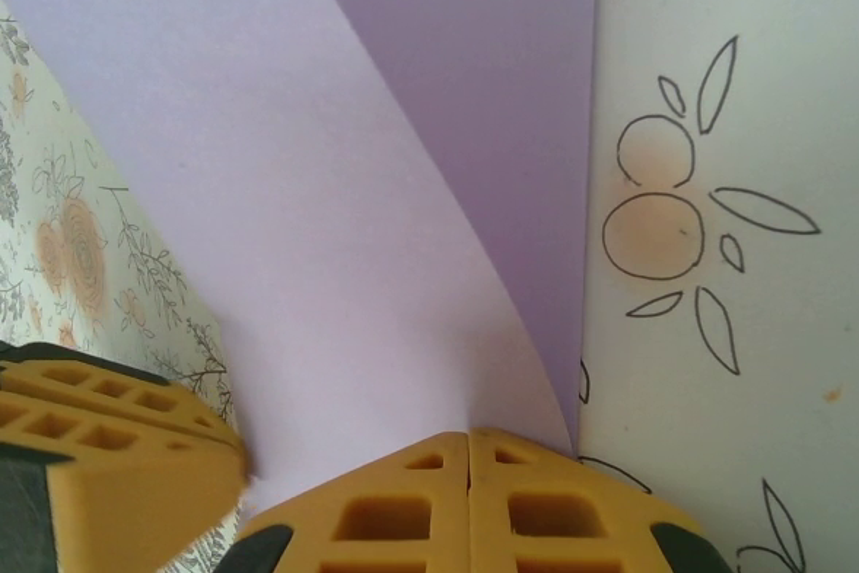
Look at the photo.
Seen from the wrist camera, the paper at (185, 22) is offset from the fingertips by 0.07 m left.
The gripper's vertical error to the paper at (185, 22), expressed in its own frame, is 0.06 m up.
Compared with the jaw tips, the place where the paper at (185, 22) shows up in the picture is higher.
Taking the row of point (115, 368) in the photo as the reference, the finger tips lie below it.
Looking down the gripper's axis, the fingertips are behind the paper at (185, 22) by 0.07 m.
